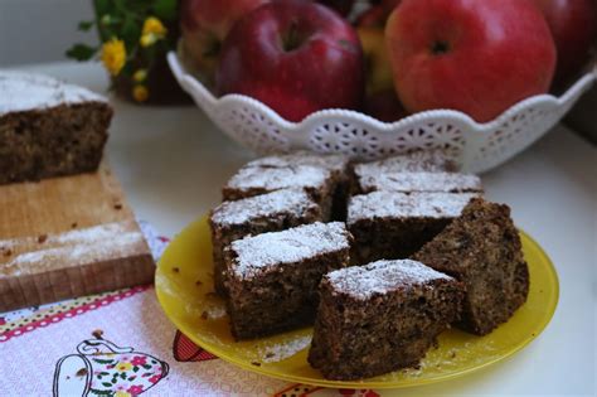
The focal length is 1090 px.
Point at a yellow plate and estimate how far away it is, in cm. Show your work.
Location: (295, 347)
Opposite edges: (163, 305), (533, 335)
Span in the image = √((533 - 163)² + (335 - 305)²) = 371 px
Real span ≈ 19.6 cm
Distance from the camera = focal length · real span / span in the image = 1090 · 19.6 / 371 = 57.6 cm
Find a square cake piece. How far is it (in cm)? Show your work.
Location: (380, 318)
Opposite edges: (309, 352), (457, 281)
Span in the image = √((457 - 309)² + (352 - 281)²) = 164 px
Real span ≈ 8.2 cm
Distance from the camera = focal length · real span / span in the image = 1090 · 8.2 / 164 = 54.5 cm
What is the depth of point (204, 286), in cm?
61.7
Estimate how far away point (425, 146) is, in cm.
68.2
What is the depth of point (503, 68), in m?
0.664
